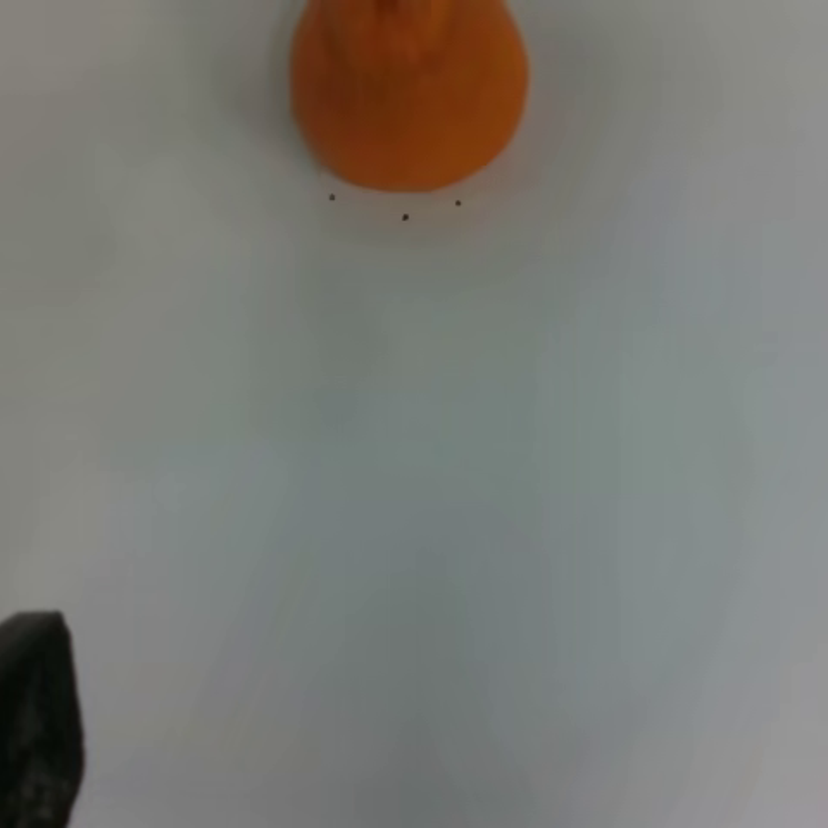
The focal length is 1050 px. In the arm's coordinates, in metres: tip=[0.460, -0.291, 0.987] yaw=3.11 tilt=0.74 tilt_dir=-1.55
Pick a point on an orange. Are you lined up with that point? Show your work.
Orange: at (406, 87)
Spot straight below the gripper: (450, 750)
Offset right in the image ≈ -0.014 m
Offset up in the image ≈ 0.208 m
Image right, in the arm's axes = (cos(yaw), sin(yaw)) = (cos(3.11), sin(3.11)) = (-1.000, 0.032)
Image up, in the arm's axes = (-sin(yaw), cos(yaw)) = (-0.032, -1.000)
Move = offset right × image right + offset up × image up = -0.014 × (-1.000, 0.032) + 0.208 × (-0.032, -1.000) = (0.007, -0.208) m
Target = tip + move = (0.460, -0.291) + (0.007, -0.208) = (0.467, -0.499) m
Distance to move = √(0.007² + (-0.208)²) = 0.208 m
Lined up (within 0.02 m)? 0.208 ≥ 0.02, so no
